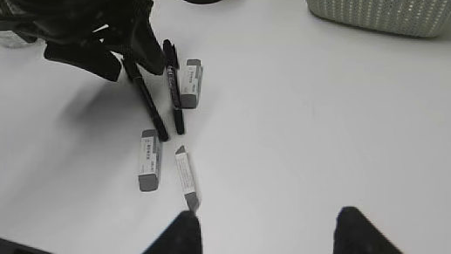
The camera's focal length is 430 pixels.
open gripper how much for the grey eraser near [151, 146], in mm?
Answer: approx. 18 millimetres
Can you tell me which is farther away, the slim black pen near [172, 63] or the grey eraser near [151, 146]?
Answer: the slim black pen
